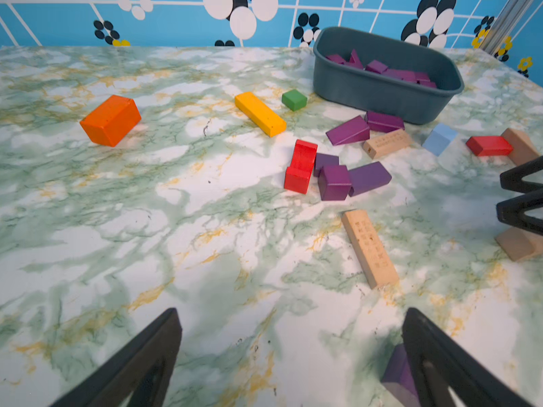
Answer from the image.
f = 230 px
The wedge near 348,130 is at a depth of 12.9 inches.
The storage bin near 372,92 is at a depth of 13.5 inches.
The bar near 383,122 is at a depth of 13.6 inches.
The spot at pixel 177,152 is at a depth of 11.8 inches.
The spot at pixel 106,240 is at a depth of 9.1 inches.
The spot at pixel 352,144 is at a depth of 13.0 inches.
